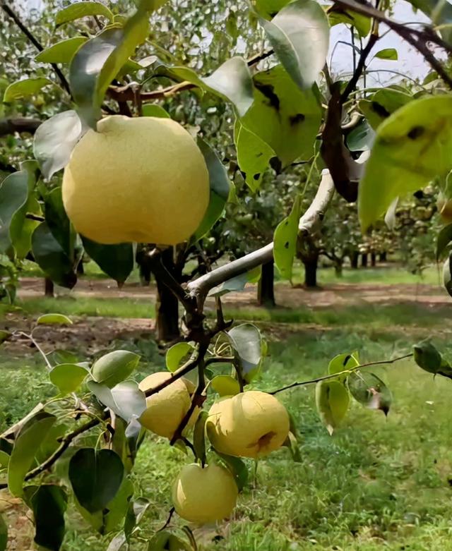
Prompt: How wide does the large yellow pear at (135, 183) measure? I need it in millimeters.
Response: I'd say 101 mm.

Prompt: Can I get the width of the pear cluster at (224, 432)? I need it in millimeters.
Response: Looks like 144 mm.

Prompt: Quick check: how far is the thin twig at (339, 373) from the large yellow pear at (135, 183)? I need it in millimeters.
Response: The distance is about 557 mm.

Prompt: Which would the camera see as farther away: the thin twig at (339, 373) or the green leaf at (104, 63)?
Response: Looks like the thin twig.

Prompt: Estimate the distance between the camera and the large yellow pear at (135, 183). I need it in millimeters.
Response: Estimated at 672 mm.

